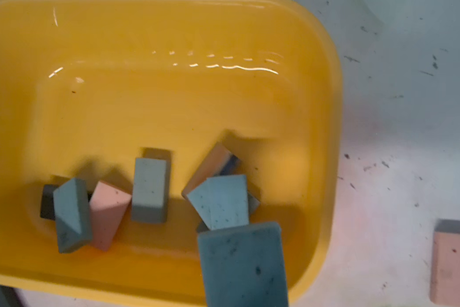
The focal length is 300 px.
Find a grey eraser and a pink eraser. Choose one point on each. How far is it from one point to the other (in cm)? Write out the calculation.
Grey eraser: pixel (149, 211), depth ≈ 21.9 cm
Pink eraser: pixel (110, 200), depth ≈ 21.9 cm
Gap across the image ≈ 2.9 cm
Depth gap = 21.9 - 21.9 = 0.0 cm
Total distance = sqrt(gap across the image^2 + depth gap^2) = sqrt(2.9^2 + 0.0^2) = 2.9 cm
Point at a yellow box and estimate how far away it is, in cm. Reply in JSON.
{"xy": [78, 78], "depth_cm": 24.2}
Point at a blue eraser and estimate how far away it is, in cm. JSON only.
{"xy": [243, 266], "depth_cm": 8.6}
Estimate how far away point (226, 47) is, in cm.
20.9
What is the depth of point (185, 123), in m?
0.23
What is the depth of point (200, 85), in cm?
22.9
